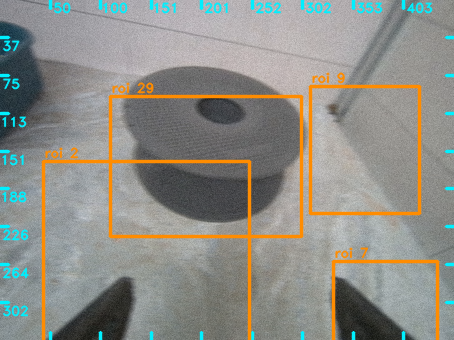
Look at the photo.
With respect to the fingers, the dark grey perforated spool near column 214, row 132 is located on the left.
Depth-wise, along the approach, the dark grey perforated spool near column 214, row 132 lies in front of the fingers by 13.2 cm.
